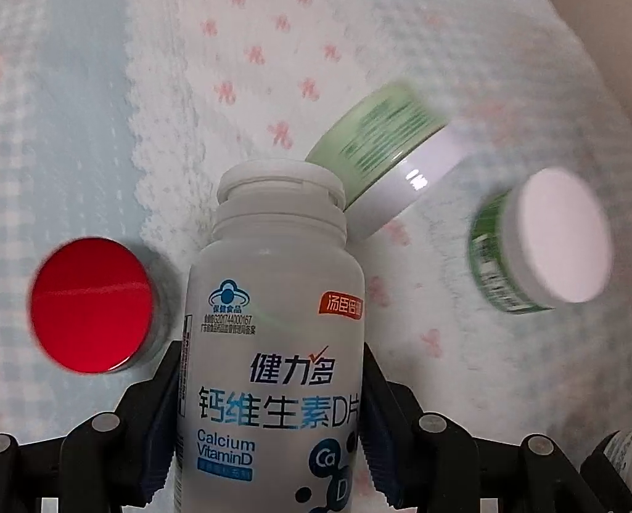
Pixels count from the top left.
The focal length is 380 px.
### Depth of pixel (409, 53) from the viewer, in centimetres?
21 centimetres

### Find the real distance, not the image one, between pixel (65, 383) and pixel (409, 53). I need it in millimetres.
255 millimetres

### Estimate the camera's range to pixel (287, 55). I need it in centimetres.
19 centimetres

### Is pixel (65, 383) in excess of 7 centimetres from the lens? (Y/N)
Y

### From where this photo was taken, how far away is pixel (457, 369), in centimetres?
16 centimetres

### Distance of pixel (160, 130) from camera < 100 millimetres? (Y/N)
N

